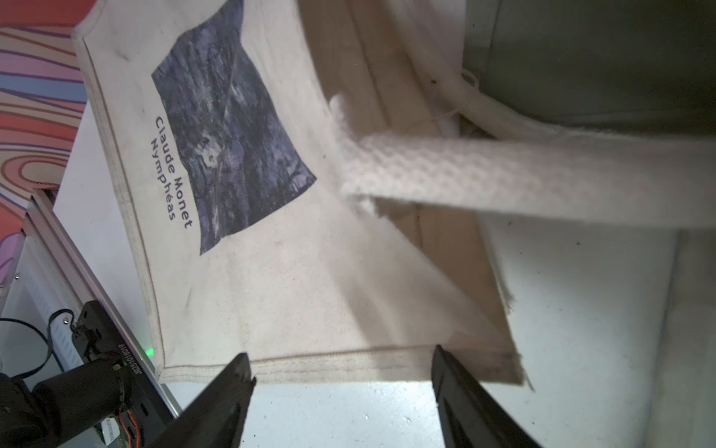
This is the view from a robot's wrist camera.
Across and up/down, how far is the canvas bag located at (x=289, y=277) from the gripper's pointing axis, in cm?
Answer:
Left: 4.2 cm / down: 2.4 cm.
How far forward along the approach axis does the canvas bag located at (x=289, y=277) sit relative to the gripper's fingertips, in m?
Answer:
0.081 m.
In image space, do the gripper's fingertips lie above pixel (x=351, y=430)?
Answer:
Yes.
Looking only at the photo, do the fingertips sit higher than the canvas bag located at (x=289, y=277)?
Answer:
No.
